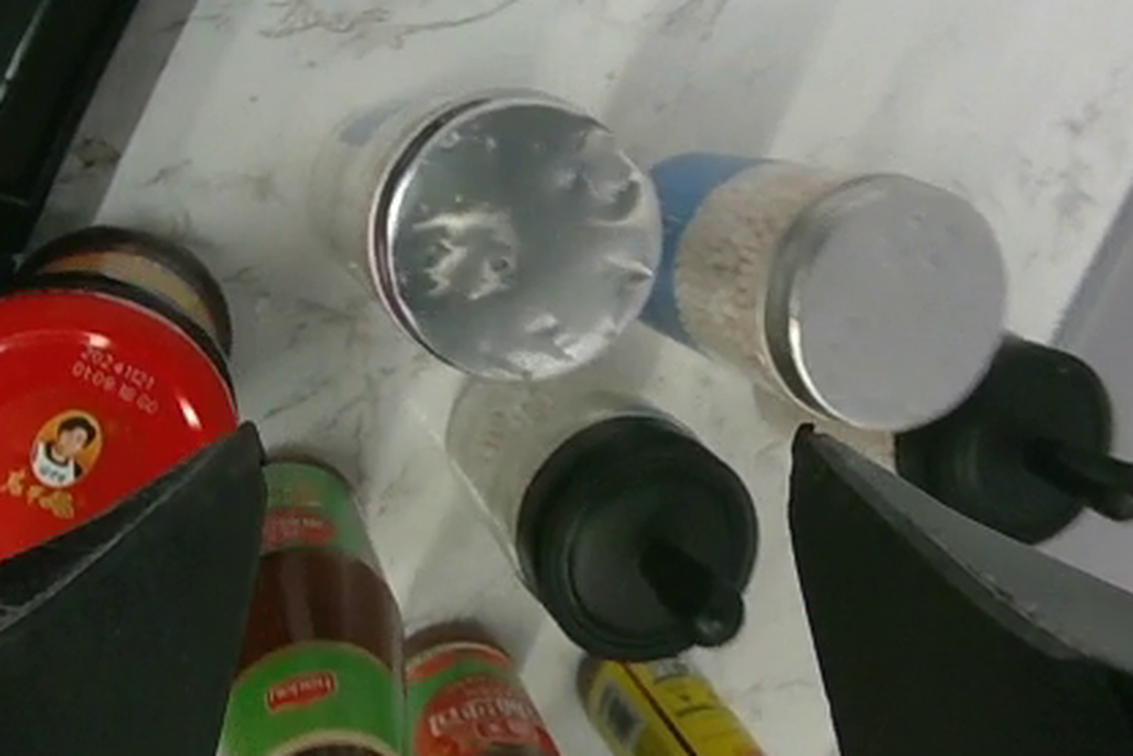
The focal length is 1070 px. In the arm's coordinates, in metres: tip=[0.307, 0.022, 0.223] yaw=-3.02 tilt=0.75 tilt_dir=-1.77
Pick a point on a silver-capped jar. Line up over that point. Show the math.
Silver-capped jar: at (850, 296)
Going straight down, the gripper lands at: (435, 371)
Gap right in the image ~ 0.091 m
Gap up in the image ~ 0.011 m
Image right, in the arm's axes = (cos(yaw), sin(yaw)) = (cos(-3.02), sin(-3.02)) = (-0.993, -0.121)
Image up, in the arm's axes = (-sin(yaw), cos(yaw)) = (0.121, -0.993)
Move = gap right * image right + gap up * image up = 0.091 * (-0.993, -0.121) + 0.011 * (0.121, -0.993) = (-0.089, -0.022) m
Goal = tip + move = (0.307, 0.022) + (-0.089, -0.022) = (0.218, 0.000) m
Distance to move = sqrt((-0.089)**2 + (-0.022)**2) = 0.092 m
Lined up already (within 0.02 m)? 0.092 >= 0.02, so no
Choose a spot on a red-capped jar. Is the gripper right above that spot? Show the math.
Red-capped jar: at (85, 380)
Going straight down, the gripper lands at: (435, 371)
Gap right in the image ~ -0.065 m
Gap up in the image ~ 0.000 m
Image right, in the arm's axes = (cos(yaw), sin(yaw)) = (cos(-3.02), sin(-3.02)) = (-0.993, -0.121)
Image up, in the arm's axes = (-sin(yaw), cos(yaw)) = (0.121, -0.993)
Move = gap right * image right + gap up * image up = -0.065 * (-0.993, -0.121) + 0.000 * (0.121, -0.993) = (0.065, 0.008) m
Goal = tip + move = (0.307, 0.022) + (0.065, 0.008) = (0.372, 0.030) m
Distance to move = sqrt(0.065**2 + 0.008**2) = 0.065 m
Lined up (within 0.02 m)? 0.065 >= 0.02, so no
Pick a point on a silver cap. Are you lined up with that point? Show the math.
Silver cap: at (517, 227)
Going straight down, the gripper lands at: (435, 371)
Gap right in the image ~ 0.015 m
Gap up in the image ~ 0.027 m
Image right, in the arm's axes = (cos(yaw), sin(yaw)) = (cos(-3.02), sin(-3.02)) = (-0.993, -0.121)
Image up, in the arm's axes = (-sin(yaw), cos(yaw)) = (0.121, -0.993)
Move = gap right * image right + gap up * image up = 0.015 * (-0.993, -0.121) + 0.027 * (0.121, -0.993) = (-0.012, -0.029) m
Goal = tip + move = (0.307, 0.022) + (-0.012, -0.029) = (0.295, -0.007) m
Distance to move = sqrt((-0.012)**2 + (-0.029)**2) = 0.031 m
Lined up (within 0.02 m)? 0.031 >= 0.02, so no
